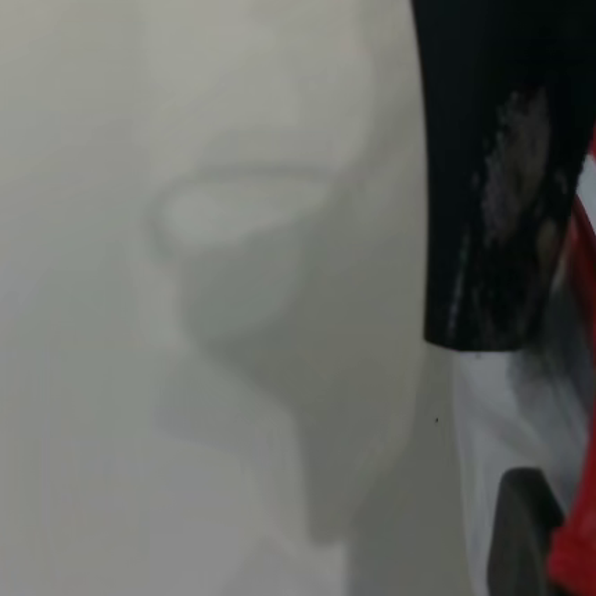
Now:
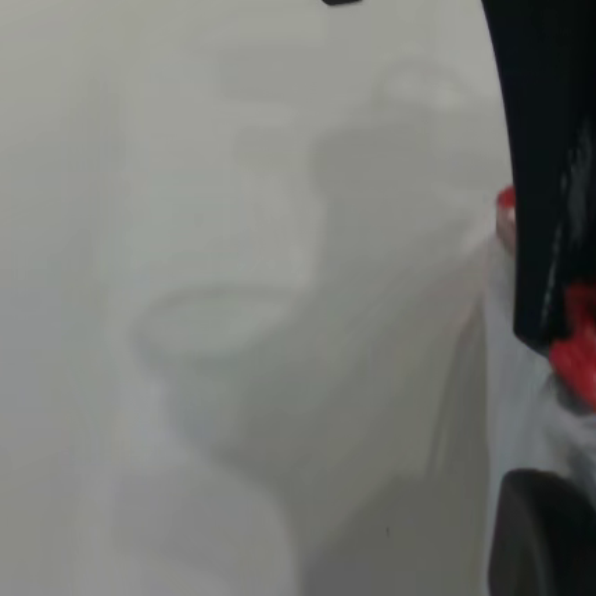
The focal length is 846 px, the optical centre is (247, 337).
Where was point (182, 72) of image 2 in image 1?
out of view
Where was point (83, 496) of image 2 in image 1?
[77, 413]
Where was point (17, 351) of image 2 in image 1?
out of view
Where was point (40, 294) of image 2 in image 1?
[12, 186]
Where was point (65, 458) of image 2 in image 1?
[55, 371]
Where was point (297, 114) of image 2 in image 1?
out of view
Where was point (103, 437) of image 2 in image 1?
[94, 345]
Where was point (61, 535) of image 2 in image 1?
[56, 457]
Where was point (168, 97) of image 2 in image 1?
out of view
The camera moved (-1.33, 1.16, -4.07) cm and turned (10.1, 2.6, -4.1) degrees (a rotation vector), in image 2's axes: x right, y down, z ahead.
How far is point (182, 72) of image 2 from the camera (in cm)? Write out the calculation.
In image 1: out of view, so can't triangulate
Depth by eye ~ 45.2 cm
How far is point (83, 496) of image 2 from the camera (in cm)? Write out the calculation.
In image 1: (77, 413)
Lens distortion: small
Without the rotation = (77, 413) rotated by (-10.1, -2.6, 4.1) degrees = (20, 554)
Parallax in x = 20 - 83 = -63 px
Pixels from centre = 20 - 247 = -227 px
Depth = (focal length * move right - pixels from centre * move ahead) / parallax = (846 * (-1.33) - (-227) * (-4.07)) / (-63) = (-1125.18 - 923.89) / (-63) = -2049.07 / (-63) = 32.5 cm
